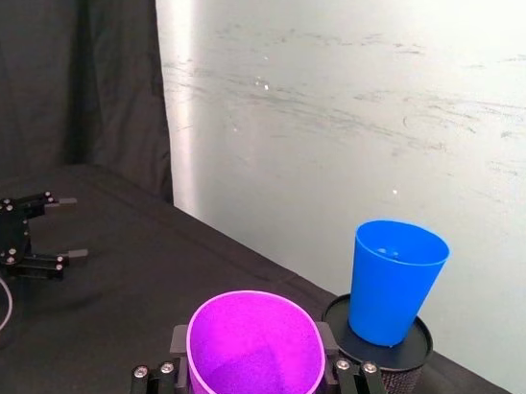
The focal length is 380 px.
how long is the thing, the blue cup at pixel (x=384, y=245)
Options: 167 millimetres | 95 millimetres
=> 95 millimetres
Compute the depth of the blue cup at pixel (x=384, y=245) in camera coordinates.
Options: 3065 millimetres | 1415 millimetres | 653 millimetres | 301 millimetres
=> 301 millimetres
